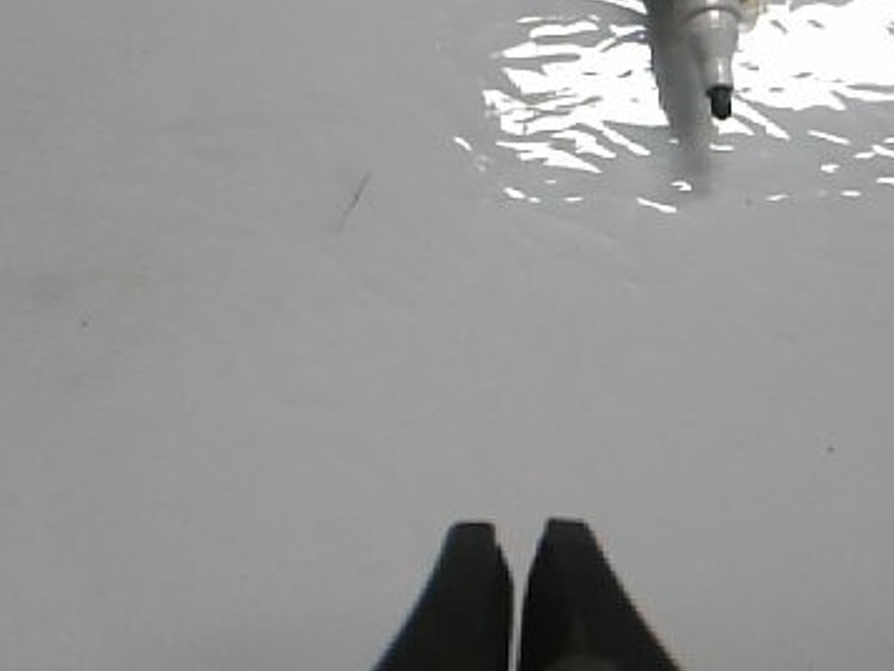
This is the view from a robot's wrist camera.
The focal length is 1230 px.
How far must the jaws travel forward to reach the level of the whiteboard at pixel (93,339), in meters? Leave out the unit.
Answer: 0.154
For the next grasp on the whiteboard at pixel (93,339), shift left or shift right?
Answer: left
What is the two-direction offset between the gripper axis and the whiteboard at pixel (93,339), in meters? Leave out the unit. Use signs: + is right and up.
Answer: [-0.091, -0.040]
